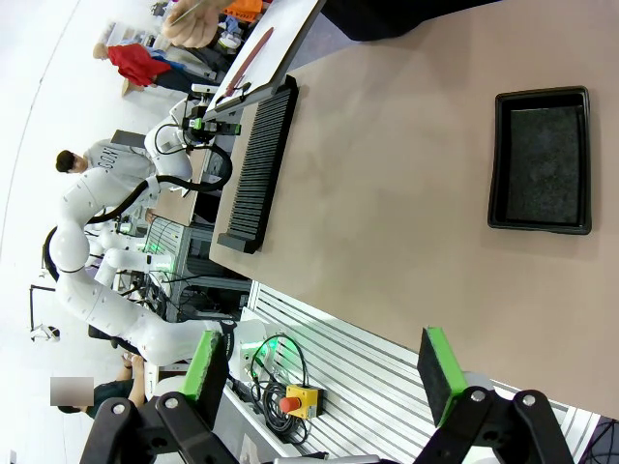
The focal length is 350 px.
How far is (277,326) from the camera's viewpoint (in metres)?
1.02

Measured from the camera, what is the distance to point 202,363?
12.1cm

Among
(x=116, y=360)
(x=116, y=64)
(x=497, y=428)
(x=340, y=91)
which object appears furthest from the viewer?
(x=116, y=360)

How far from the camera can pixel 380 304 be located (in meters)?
0.56

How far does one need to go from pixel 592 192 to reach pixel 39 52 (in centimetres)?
544.8

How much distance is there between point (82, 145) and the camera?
12.691ft

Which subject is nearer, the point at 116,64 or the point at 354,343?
the point at 354,343

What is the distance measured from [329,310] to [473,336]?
0.960 ft

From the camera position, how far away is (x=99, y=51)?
2.46m

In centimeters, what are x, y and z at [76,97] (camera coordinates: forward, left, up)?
(363.8, 312.9, 190.1)

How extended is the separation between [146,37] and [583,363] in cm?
542.3

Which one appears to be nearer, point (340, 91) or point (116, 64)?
point (340, 91)

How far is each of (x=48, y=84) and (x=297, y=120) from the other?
460.4cm

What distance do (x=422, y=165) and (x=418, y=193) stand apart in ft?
0.15

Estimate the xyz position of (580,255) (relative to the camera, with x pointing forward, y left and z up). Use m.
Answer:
(0.321, -0.318, -0.020)

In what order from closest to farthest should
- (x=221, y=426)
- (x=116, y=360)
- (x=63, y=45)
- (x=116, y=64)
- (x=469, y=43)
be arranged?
(x=469, y=43)
(x=221, y=426)
(x=116, y=64)
(x=63, y=45)
(x=116, y=360)

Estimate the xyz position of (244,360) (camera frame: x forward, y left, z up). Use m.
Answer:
(0.974, 0.196, -0.358)

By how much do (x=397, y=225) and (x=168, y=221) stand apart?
1951 millimetres

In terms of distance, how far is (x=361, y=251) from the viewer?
609 millimetres

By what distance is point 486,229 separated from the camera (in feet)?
1.42

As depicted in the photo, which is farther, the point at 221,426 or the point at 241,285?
the point at 241,285

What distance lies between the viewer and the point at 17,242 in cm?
347.2

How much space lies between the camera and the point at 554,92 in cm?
34.1
